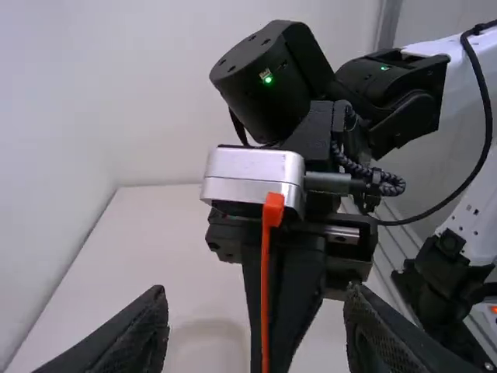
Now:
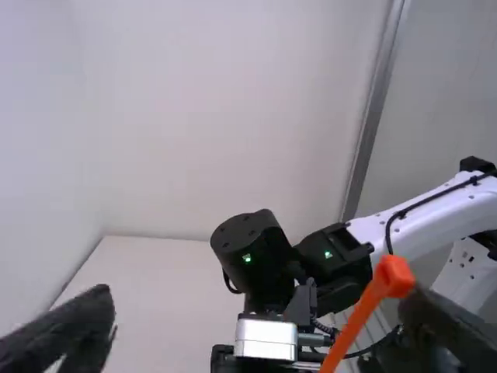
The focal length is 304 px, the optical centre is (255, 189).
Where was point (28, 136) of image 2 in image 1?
[11, 78]
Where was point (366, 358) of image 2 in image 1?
[401, 271]
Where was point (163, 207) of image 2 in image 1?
[172, 152]
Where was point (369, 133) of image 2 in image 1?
[386, 38]
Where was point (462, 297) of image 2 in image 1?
out of view
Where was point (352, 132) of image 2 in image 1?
[366, 41]
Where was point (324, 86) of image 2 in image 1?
out of view
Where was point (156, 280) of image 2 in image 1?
[175, 223]
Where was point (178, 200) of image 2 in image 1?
[187, 143]
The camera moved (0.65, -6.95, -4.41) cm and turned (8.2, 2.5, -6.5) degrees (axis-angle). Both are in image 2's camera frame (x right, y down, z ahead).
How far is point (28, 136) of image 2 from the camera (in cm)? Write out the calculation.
Match in image 1: (11, 78)
Lens distortion: small
Corrected for the turn = (11, 78) rotated by (-8.2, -2.5, 6.5) degrees = (13, 95)
Parallax in y = 95 - 136 = -41 px
Pixels from centre = 95 - 189 = -94 px
Depth = (focal length × move down - pixels from centre × move ahead) / parallax = (304 × (-6.95) - (-94) × (-4.41)) / (-41) = (-2112.8 - 414.54) / (-41) = -2527.34 / (-41) = 61.6 cm
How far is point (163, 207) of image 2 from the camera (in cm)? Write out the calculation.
Match in image 1: (172, 152)
Lens distortion: small
Corrected for the turn = (172, 152) rotated by (-8.2, -2.5, 6.5) degrees = (161, 185)
Parallax in y = 185 - 207 = -22 px
Pixels from centre = 185 - 189 = -4 px
Depth = (focal length × move down - pixels from centre × move ahead) / parallax = (304 × (-6.95) - (-4) × (-4.41)) / (-22) = (-2112.8 - 17.64) / (-22) = -2130.44 / (-22) = 96.8 cm
